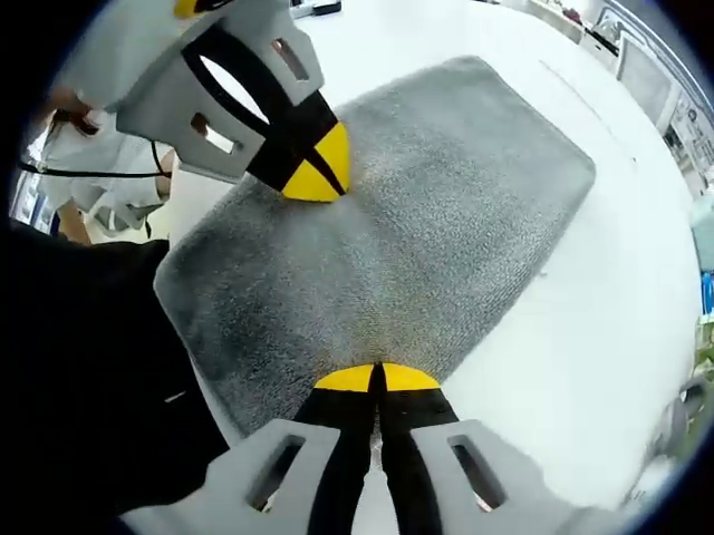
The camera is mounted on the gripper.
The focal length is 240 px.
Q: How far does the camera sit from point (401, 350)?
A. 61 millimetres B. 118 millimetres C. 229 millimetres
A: B. 118 millimetres
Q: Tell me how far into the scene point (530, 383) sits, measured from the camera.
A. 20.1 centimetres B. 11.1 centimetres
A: B. 11.1 centimetres
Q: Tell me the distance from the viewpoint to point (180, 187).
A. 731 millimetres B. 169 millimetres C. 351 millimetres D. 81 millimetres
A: B. 169 millimetres
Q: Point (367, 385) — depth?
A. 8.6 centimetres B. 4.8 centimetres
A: A. 8.6 centimetres
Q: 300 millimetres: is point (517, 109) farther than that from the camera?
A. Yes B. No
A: B. No
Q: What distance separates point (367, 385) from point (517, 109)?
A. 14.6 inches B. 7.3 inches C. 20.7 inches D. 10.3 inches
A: D. 10.3 inches
